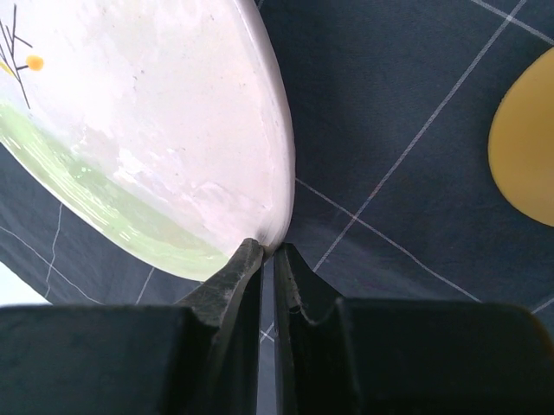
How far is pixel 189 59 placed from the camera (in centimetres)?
12.7

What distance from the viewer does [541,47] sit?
0.384 feet

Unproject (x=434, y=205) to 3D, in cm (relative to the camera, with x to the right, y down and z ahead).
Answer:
(7.1, 0.0, 15.0)

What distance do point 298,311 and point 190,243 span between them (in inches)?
4.71

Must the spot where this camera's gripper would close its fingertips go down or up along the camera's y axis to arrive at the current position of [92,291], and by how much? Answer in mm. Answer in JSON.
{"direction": "down", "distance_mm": 52}

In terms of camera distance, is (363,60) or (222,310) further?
(363,60)

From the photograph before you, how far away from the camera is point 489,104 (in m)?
0.129

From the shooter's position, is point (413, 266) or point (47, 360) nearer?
point (47, 360)

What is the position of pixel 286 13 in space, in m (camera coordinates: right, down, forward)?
(0.005, -0.082, 0.144)

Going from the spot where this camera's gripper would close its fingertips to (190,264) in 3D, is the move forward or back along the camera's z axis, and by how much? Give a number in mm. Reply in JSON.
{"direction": "forward", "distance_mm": 35}

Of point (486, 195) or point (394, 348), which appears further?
point (486, 195)

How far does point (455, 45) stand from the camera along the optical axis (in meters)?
0.126

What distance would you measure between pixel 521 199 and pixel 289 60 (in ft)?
0.370

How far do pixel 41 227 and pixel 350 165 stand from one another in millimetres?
253

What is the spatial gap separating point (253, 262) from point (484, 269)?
111mm

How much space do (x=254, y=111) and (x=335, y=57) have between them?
49 mm

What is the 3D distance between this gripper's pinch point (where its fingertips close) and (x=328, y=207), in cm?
4.0

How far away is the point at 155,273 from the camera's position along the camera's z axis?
23.4 cm

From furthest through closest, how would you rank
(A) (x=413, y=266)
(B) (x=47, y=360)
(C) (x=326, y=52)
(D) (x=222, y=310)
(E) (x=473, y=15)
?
(A) (x=413, y=266)
(C) (x=326, y=52)
(E) (x=473, y=15)
(D) (x=222, y=310)
(B) (x=47, y=360)

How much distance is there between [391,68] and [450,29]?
0.024 m

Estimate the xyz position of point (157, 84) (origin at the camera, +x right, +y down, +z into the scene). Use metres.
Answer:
(-0.049, -0.051, 0.142)

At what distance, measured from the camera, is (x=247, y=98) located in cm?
12.1

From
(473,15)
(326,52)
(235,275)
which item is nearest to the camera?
(235,275)

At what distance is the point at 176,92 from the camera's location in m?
0.138

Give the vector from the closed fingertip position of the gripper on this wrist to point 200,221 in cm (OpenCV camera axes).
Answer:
(-3.4, -1.0, 1.9)

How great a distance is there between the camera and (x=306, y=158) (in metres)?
0.165

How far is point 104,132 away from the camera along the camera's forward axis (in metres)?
0.169
